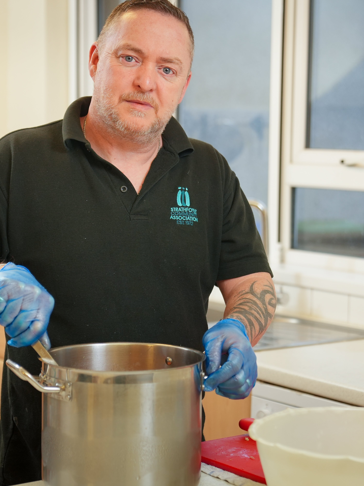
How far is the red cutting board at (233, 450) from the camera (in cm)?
122.0
